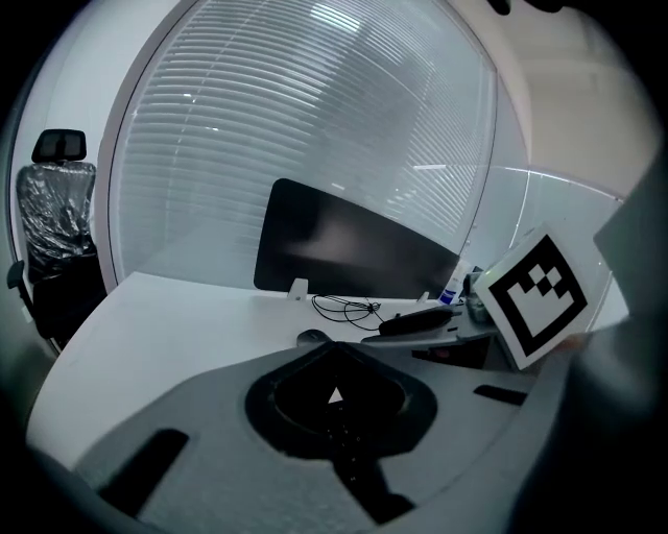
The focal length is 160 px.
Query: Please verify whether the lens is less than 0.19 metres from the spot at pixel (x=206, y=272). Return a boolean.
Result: false
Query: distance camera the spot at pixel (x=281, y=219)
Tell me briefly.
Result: 0.283 metres, roughly.
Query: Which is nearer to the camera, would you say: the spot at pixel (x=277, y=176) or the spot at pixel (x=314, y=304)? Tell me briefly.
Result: The spot at pixel (x=277, y=176), by the look of it.
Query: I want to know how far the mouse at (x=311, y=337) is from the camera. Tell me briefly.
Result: 0.259 metres from the camera.
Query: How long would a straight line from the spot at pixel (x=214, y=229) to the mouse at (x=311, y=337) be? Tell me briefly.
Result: Estimated: 0.286 metres.
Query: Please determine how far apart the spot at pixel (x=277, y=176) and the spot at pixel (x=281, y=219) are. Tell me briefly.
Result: That's roughly 0.095 metres.
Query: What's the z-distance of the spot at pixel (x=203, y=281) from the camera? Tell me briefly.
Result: Depth: 0.292 metres.
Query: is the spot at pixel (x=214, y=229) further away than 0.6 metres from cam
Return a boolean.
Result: false
